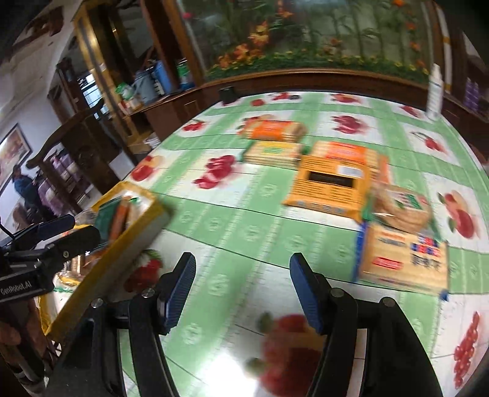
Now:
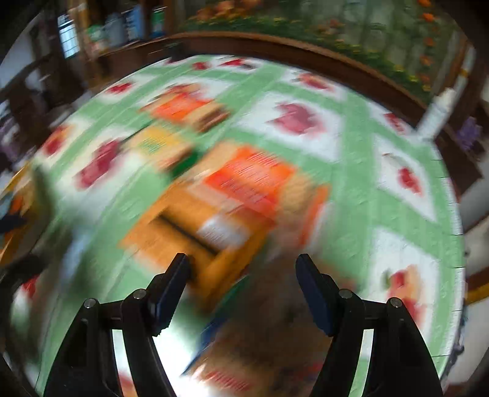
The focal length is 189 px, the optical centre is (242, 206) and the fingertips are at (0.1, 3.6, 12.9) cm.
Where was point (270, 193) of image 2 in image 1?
[359, 159]
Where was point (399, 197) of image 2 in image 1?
[430, 155]
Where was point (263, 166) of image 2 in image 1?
[348, 148]
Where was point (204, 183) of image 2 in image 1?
[324, 157]
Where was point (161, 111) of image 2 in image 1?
[258, 131]
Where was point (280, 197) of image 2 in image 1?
[365, 160]
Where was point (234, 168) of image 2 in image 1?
[334, 150]
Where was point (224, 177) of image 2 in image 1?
[332, 154]
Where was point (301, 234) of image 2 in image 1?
[384, 178]
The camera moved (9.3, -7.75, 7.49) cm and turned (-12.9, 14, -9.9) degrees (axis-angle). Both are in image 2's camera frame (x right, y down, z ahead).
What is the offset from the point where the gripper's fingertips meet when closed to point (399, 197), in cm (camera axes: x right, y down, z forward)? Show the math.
Same point in image 1: (430, 155)
Lens distortion: too large to triangulate
Depth by eye ~ 18.3 cm
Right of the camera ~ 20.7 cm
Down from the camera ~ -1.2 cm
Offset = (right, down, depth) - fingertips = (20.7, -1.2, 18.3) - (0.1, 3.6, 12.9) = (20.6, -4.8, 5.4) cm
Would closing now pinch that exact spot? no
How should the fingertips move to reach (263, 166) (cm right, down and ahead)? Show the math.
Same point in image 1: (348, 148)
Lens distortion: too large to triangulate
Depth by eye ~ 16.1 cm
Right of the camera = (x - centre x) * depth / focal length = (263 - 242) * 16.1 / 189 = 1.8 cm
Down from the camera = (y - centre y) * depth / focal length = (166 - 206) * 16.1 / 189 = -3.4 cm
Offset = (right, down, depth) - fingertips = (1.8, -3.4, 16.1) - (0.1, 3.6, 12.9) = (1.7, -7.0, 3.2) cm
Would closing now pinch that exact spot? no
